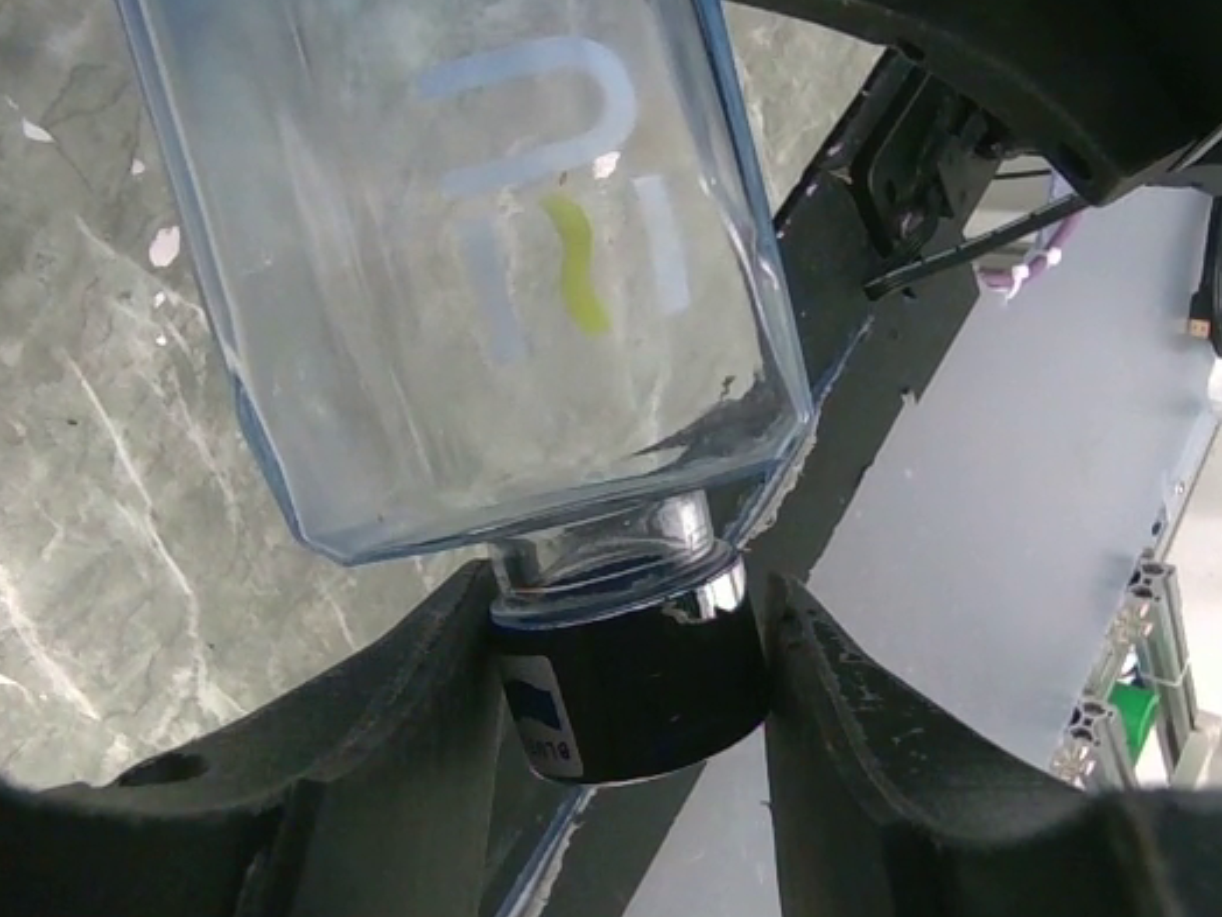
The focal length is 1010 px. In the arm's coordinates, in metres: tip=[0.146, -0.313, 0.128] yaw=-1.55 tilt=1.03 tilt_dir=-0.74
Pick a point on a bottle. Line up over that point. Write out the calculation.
Bottle: at (437, 75)
Going straight down, the gripper lands at: (266, 472)
Error right in the picture: about -0.040 m (measured parallel to the ground, though from here the point appears right of the landing spot)
Error up in the picture: about 0.067 m
Picture right, in the arm's axes = (cos(yaw), sin(yaw)) = (cos(-1.55), sin(-1.55)) = (0.021, -1.000)
Picture up, in the arm's axes = (-sin(yaw), cos(yaw)) = (1.000, 0.021)
Move = error right * picture right + error up * picture up = -0.040 * (0.021, -1.000) + 0.067 * (1.000, 0.021) = (0.066, 0.041) m
Goal = tip + move = (0.146, -0.313) + (0.066, 0.041) = (0.212, -0.272) m
Length of the move = sqrt(0.066^2 + 0.041^2) = 0.078 m
Already lined up (within 0.02 m)? 0.078 >= 0.02, so no
